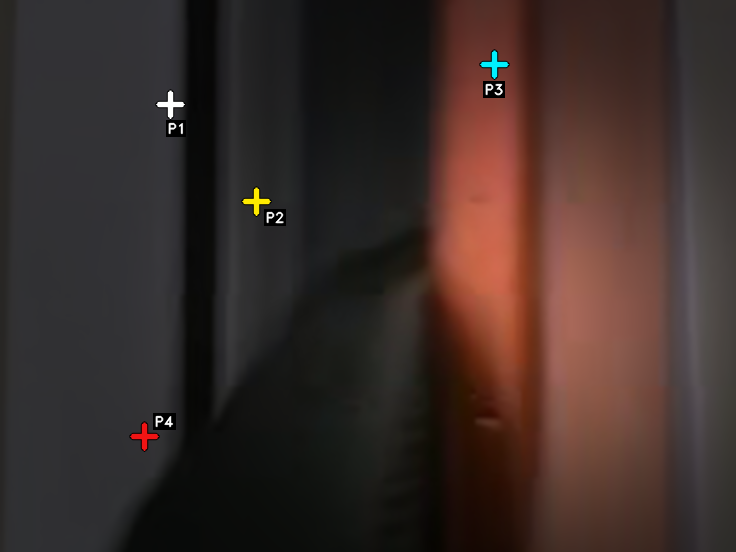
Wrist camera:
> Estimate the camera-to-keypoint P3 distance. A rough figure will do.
3 inches, roughly.
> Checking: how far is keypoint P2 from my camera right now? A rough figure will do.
Looks like 4 inches.
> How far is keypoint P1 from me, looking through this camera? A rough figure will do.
The camera is 4 inches from keypoint P1.
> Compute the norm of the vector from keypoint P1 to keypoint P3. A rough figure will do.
1 inch
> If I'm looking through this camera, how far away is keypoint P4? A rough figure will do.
4 inches from the camera.
